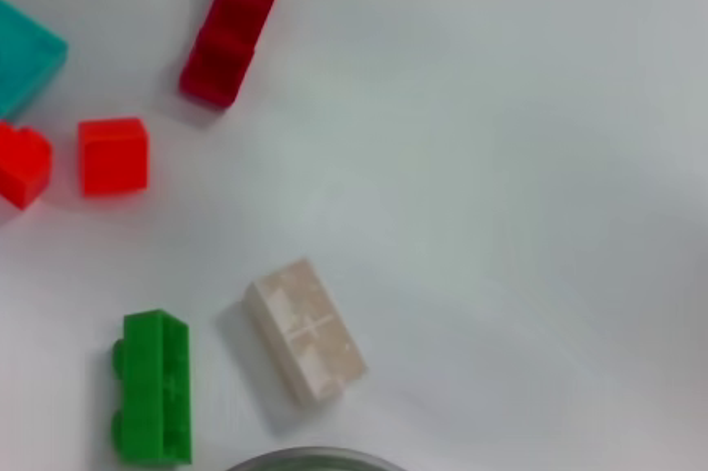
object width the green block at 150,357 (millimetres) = 15
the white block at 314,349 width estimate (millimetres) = 19
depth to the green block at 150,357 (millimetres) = 223
